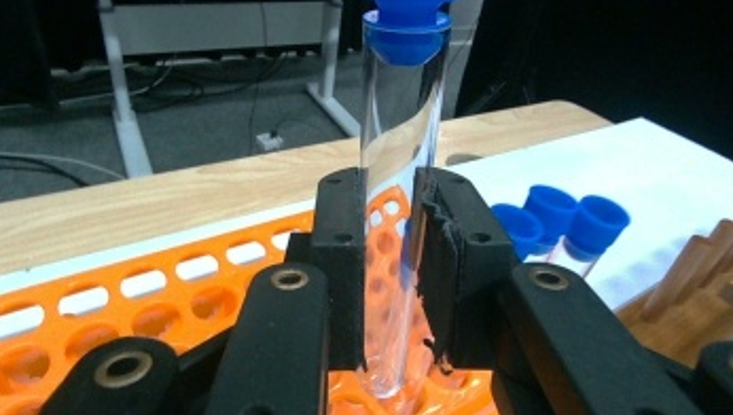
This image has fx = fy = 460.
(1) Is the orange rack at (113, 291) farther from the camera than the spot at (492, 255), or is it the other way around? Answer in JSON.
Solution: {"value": "orange rack at (113, 291)"}
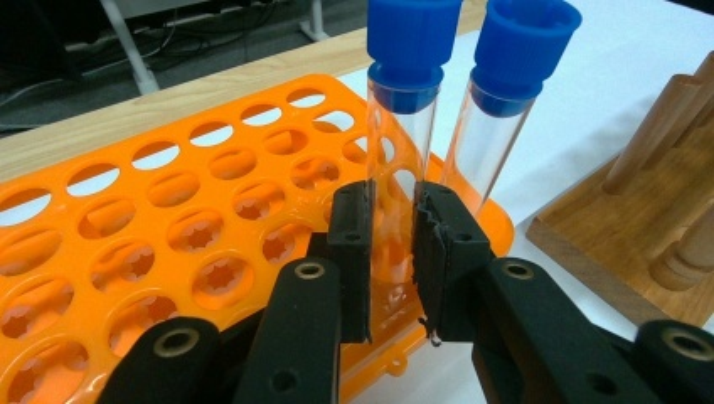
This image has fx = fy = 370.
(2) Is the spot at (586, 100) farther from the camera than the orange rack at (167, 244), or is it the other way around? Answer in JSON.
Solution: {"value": "spot at (586, 100)"}
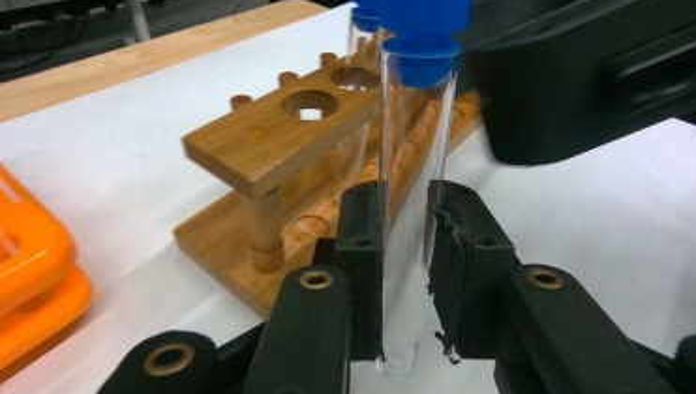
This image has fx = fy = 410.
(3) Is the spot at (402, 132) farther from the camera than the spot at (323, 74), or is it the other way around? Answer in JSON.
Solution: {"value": "spot at (323, 74)"}
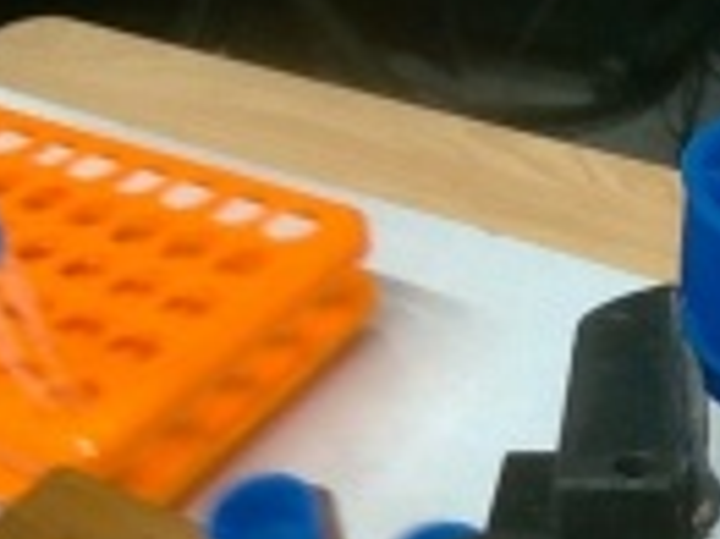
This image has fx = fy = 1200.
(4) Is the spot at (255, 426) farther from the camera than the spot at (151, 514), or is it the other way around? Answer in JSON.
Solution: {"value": "spot at (255, 426)"}
